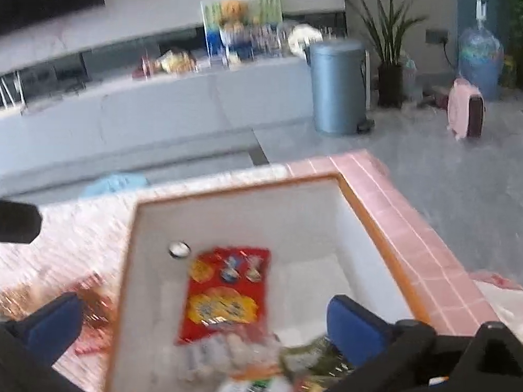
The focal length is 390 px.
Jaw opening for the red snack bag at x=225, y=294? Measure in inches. about 3.2 in
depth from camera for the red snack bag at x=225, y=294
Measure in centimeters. about 39.4 cm
